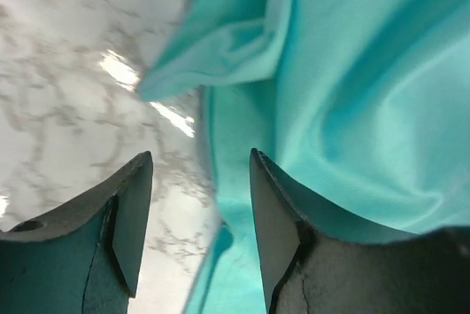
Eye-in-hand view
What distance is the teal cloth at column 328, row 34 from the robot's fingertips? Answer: About 8.2 cm.
